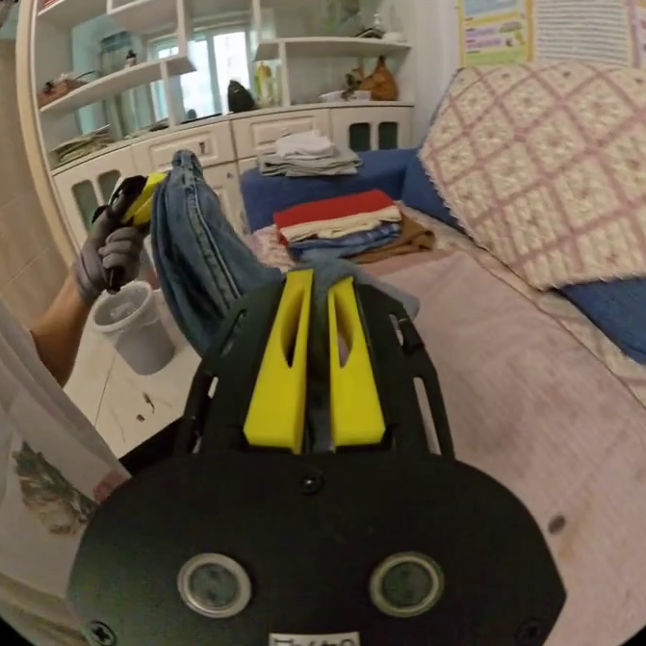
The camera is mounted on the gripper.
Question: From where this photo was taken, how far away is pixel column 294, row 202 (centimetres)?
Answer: About 96.7 cm.

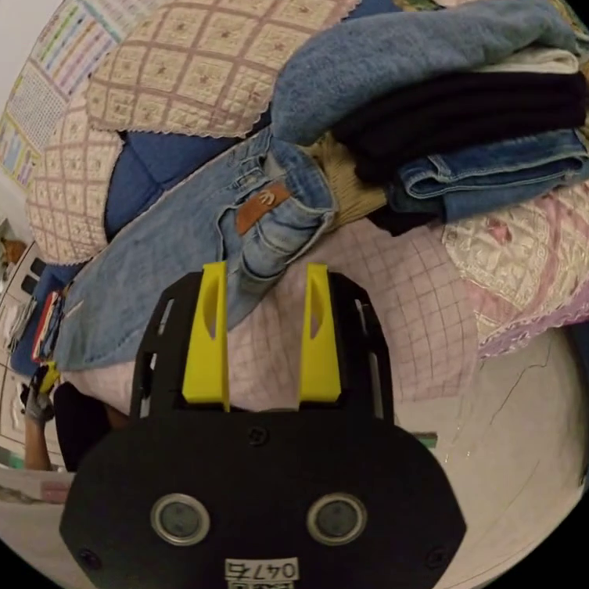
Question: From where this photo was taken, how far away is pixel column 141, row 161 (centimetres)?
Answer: About 62.1 cm.

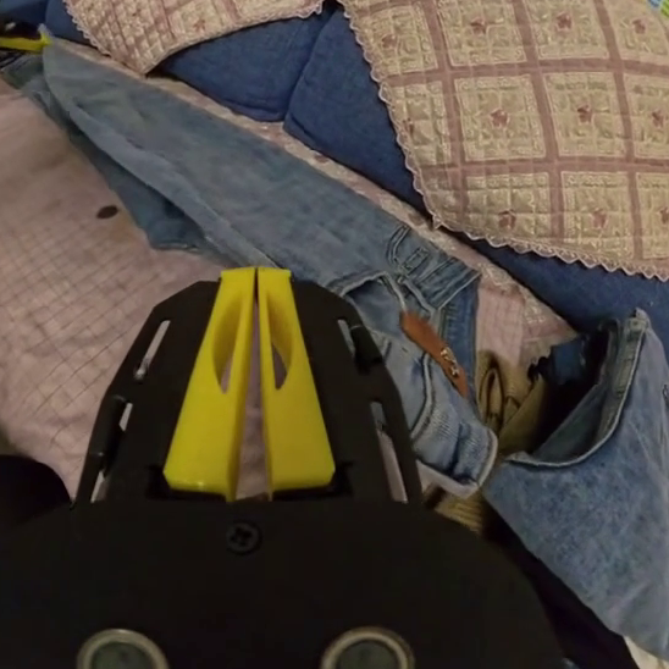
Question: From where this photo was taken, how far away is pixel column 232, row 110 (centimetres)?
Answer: About 65.8 cm.

